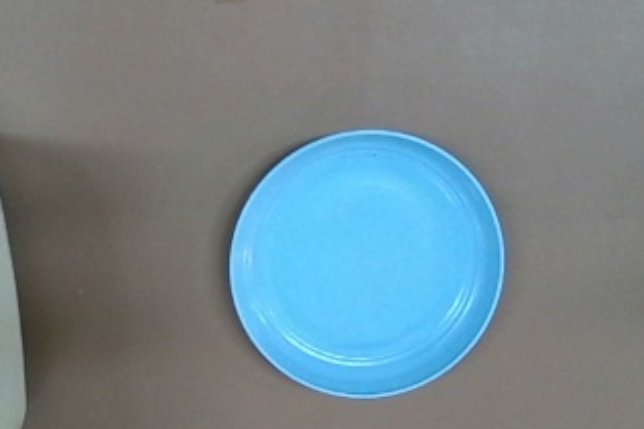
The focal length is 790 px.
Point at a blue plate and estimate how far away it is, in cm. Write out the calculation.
Position in the image: (368, 234)
Edges: (230, 264), (502, 264)
Apparent size = 502 - 230 = 272 px
True size ≈ 19.8 cm
Depth = focal length * true size / apparent size = 790 * 19.8 / 272 = 57.5 cm
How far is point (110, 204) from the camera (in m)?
0.58
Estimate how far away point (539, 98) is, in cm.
57.4
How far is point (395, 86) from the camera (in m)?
0.57
